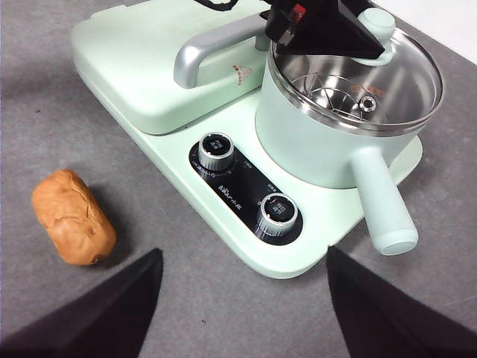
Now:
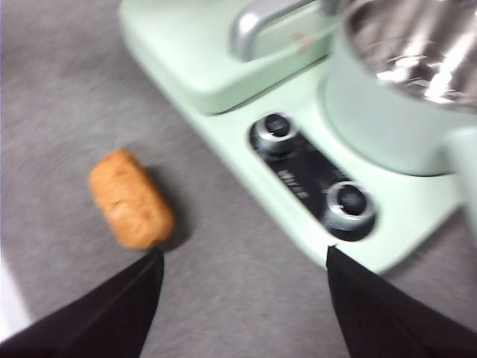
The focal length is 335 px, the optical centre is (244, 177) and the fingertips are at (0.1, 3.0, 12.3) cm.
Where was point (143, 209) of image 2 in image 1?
[87, 226]
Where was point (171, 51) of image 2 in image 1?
[120, 75]
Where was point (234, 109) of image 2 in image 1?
[178, 130]
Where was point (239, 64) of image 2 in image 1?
[183, 90]
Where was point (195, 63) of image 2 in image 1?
[142, 88]
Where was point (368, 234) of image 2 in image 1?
[294, 239]
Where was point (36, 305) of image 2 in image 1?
out of view
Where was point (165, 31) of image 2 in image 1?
[113, 57]
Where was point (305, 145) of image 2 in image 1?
[241, 163]
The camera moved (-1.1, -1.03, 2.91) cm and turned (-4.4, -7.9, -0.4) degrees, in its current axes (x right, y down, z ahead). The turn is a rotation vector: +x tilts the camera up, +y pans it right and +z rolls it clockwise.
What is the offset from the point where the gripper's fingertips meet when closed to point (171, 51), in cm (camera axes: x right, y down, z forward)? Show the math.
Same point in image 1: (120, 75)
Lens distortion: small
Corrected for the turn = (120, 75) rotated by (4.4, 7.9, 0.4) degrees = (169, 50)
Shift in x = 169 - 171 = -2 px, too small to triangulate
Depth: about 30.8 cm
Right of the camera = (x - centre x) * depth / focal length = (171 - 244) * 30.8 / 335 = -6.7 cm
Down from the camera = (y - centre y) * depth / focal length = (51 - 177) * 30.8 / 335 = -11.6 cm
From the fingertips = (right, down, depth) - fingertips = (-6.7, -11.6, 30.8) - (0.1, 3.0, 12.3) = (-6.8, -14.6, 18.5) cm
Would the fingertips close on that exact spot? no
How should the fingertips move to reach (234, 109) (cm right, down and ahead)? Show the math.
Same point in image 1: (178, 130)
Lens distortion: small
Corrected for the turn = (178, 130) rotated by (4.4, 7.9, 0.4) degrees = (225, 104)
Shift in x = 225 - 234 = -9 px, too small to triangulate
Depth: about 31.5 cm
Right of the camera = (x - centre x) * depth / focal length = (234 - 244) * 31.5 / 335 = -0.9 cm
Down from the camera = (y - centre y) * depth / focal length = (109 - 177) * 31.5 / 335 = -6.4 cm
From the fingertips = (right, down, depth) - fingertips = (-0.9, -6.4, 31.5) - (0.1, 3.0, 12.3) = (-1.0, -9.4, 19.2) cm
Would the fingertips close on that exact spot? no
